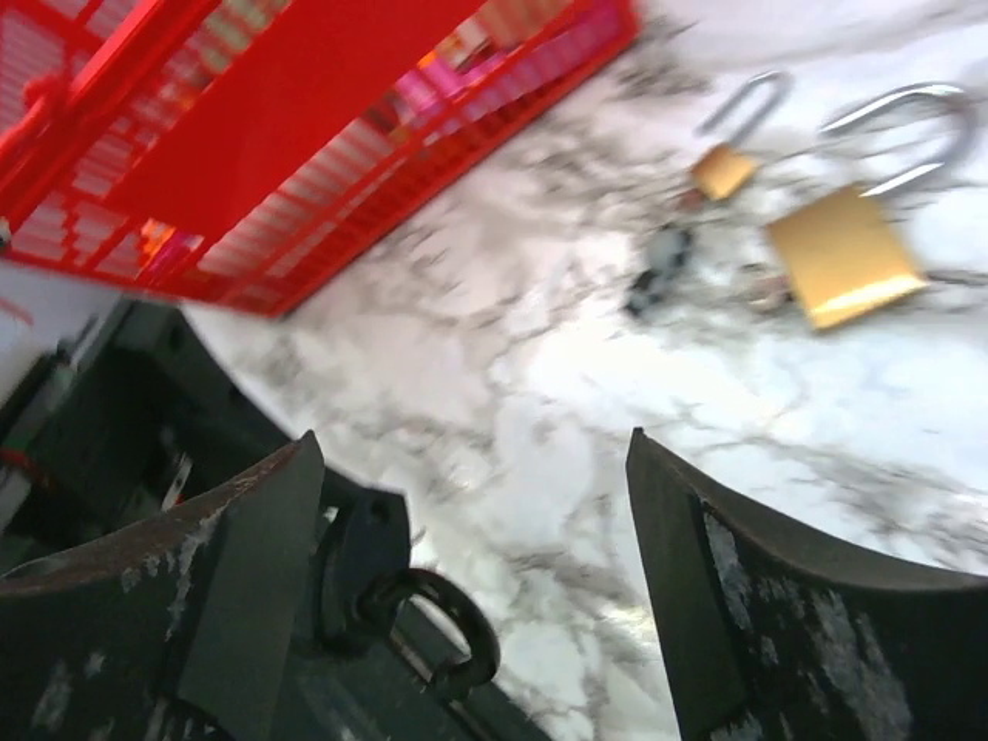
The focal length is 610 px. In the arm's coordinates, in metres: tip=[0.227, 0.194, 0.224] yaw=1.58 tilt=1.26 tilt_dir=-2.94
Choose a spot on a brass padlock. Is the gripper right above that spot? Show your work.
Brass padlock: pixel (849, 263)
Where the gripper would land: (691, 521)
Gap right in the picture ≈ 0.097 m
Gap up in the picture ≈ 0.116 m
Picture right, in the arm's axes = (cos(yaw), sin(yaw)) = (cos(1.58), sin(1.58)) = (-0.009, 1.000)
Picture up, in the arm's axes = (-sin(yaw), cos(yaw)) = (-1.000, -0.009)
Move = gap right × picture right + gap up × picture up = 0.097 × (-0.009, 1.000) + 0.116 × (-1.000, -0.009) = (-0.117, 0.096) m
New position = tip + move = (0.227, 0.194) + (-0.117, 0.096) = (0.110, 0.290) m
Length of the move = √((-0.117)² + 0.096²) = 0.151 m
Lined up (within 0.02 m)? 0.151 ≥ 0.02, so no
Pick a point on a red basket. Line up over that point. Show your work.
Red basket: pixel (204, 150)
Where the gripper would land: (691, 521)
Gap right in the picture ≈ -0.210 m
Gap up in the picture ≈ 0.209 m
Picture right, in the arm's axes = (cos(yaw), sin(yaw)) = (cos(1.58), sin(1.58)) = (-0.009, 1.000)
Picture up, in the arm's axes = (-sin(yaw), cos(yaw)) = (-1.000, -0.009)
Move = gap right × picture right + gap up × picture up = -0.210 × (-0.009, 1.000) + 0.209 × (-1.000, -0.009) = (-0.207, -0.212) m
New position = tip + move = (0.227, 0.194) + (-0.207, -0.212) = (0.020, -0.018) m
Length of the move = √((-0.207)² + (-0.212)²) = 0.296 m
Lined up before moving (within 0.02 m)? 0.296 ≥ 0.02, so no
